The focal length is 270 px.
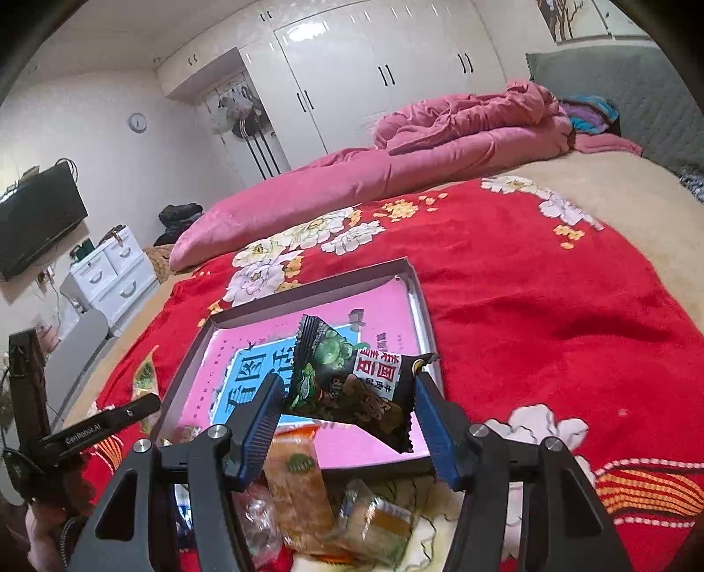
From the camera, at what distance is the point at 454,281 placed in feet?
0.91

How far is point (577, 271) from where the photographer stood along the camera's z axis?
0.677 ft

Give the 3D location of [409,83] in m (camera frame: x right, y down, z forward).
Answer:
(0.556, -2.062, 1.803)

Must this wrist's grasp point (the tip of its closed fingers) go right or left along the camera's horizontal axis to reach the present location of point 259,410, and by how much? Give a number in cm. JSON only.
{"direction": "left", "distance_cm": 3.3}

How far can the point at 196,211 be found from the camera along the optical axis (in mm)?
1990

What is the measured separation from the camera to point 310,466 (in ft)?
0.42

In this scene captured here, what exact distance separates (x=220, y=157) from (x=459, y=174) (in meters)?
3.30

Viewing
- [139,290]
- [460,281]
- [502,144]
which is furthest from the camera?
[139,290]

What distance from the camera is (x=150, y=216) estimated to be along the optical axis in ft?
5.79

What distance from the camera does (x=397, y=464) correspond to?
0.14 m

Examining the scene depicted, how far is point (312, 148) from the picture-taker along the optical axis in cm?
228.3

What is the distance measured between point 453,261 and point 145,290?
1746 millimetres

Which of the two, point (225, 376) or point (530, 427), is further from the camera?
point (225, 376)

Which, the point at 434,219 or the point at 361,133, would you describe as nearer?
the point at 434,219

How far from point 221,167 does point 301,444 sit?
11.761 feet

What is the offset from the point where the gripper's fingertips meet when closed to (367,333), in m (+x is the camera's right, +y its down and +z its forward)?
(0.017, -0.010, 0.145)

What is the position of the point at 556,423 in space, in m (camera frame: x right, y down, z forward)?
(0.134, 0.075, 0.124)

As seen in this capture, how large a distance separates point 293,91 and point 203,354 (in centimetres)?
263.8

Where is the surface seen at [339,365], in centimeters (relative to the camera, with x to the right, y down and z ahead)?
(-0.4, 2.5, 11.7)

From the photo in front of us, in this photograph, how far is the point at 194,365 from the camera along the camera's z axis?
1.055 feet

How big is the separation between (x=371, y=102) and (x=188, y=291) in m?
2.40

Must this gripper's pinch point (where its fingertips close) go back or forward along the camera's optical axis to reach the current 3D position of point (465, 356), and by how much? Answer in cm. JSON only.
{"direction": "forward", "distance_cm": 8.0}

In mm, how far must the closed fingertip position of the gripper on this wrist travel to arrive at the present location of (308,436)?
43

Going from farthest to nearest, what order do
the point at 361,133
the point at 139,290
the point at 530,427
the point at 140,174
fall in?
the point at 361,133 → the point at 140,174 → the point at 139,290 → the point at 530,427

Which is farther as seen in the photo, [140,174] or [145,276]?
[140,174]

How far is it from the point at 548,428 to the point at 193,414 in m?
0.35

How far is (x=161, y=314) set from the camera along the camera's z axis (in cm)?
52.4
